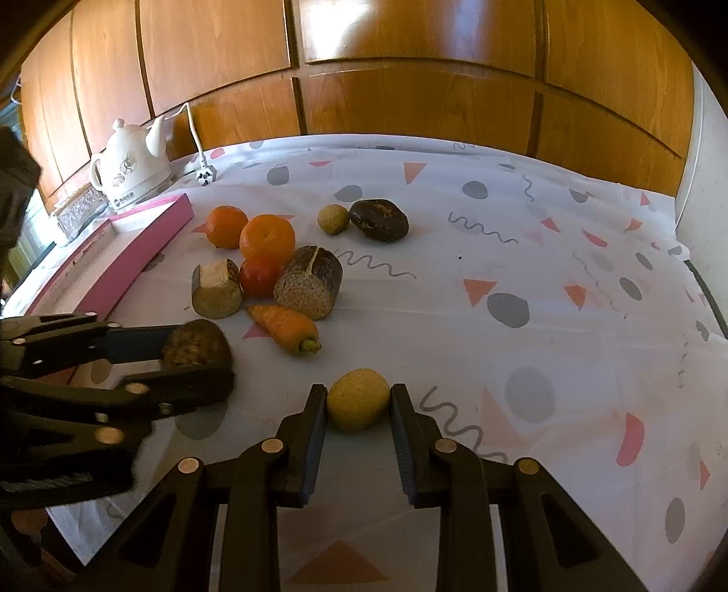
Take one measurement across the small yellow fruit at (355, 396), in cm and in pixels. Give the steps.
Actual size ≈ 2.3 cm
Edge pixels: (344, 375), (371, 424)
Size in pixels = √((371 - 344)² + (424 - 375)²) = 56 px
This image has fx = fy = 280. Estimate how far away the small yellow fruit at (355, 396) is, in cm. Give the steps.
Depth = focal length · actual size / size in pixels = 280 · 2.3 / 56 = 11.5 cm
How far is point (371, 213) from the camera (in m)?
0.202
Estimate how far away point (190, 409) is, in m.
0.096
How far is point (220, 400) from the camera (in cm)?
11.2
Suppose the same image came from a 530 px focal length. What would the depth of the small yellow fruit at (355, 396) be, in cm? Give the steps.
Depth = focal length · actual size / size in pixels = 530 · 2.3 / 56 = 21.8 cm
